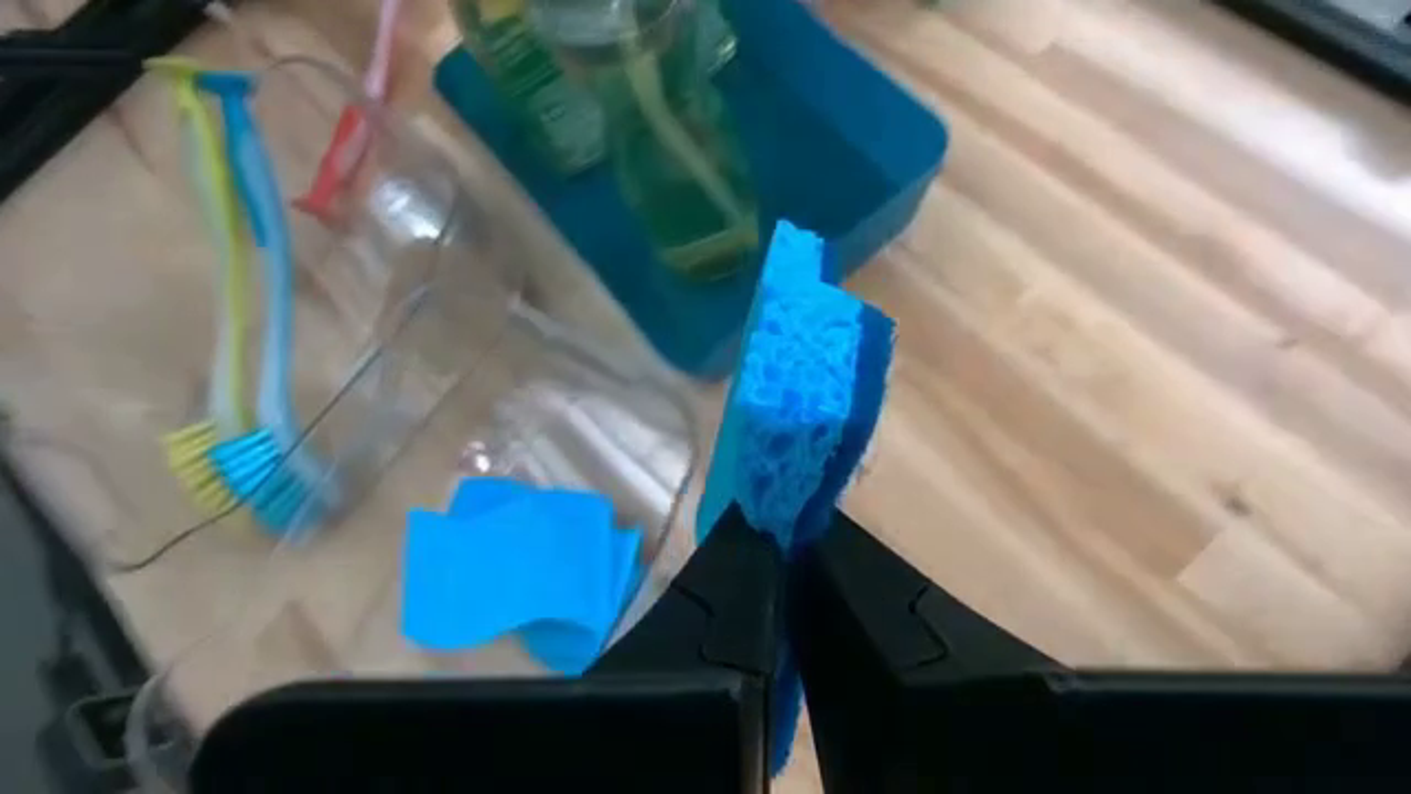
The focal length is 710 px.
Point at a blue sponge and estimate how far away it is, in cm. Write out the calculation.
Position in the image: (810, 376)
Edges: (734, 379), (875, 417)
Apparent span = sqrt((875 - 734)^2 + (417 - 379)^2) = 146 px
Real span: about 1.8 cm
Depth = focal length * real span / apparent span = 710 * 1.8 / 146 = 8.8 cm
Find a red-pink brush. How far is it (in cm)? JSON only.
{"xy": [349, 142], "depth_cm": 49.2}
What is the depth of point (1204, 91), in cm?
39.7
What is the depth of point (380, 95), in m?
0.502
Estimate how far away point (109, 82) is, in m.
0.545
